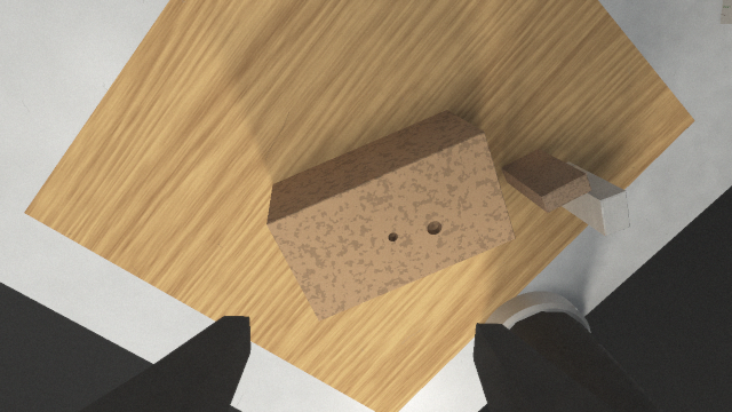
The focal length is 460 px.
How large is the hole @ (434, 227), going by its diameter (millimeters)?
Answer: Roughly 9mm.
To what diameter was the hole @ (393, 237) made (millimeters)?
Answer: Roughly 6mm.
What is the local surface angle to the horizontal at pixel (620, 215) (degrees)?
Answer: Roughly 0 deg.
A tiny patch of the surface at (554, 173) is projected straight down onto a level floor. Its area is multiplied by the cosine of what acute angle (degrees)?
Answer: Roughly 90 deg.
